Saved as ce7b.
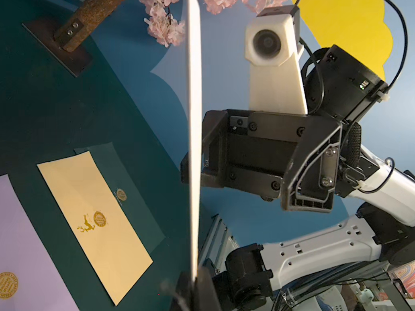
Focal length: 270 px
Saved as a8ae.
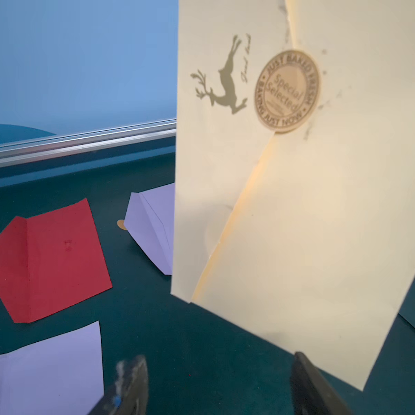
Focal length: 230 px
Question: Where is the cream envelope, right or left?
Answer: right

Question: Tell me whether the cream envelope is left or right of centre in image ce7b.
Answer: left

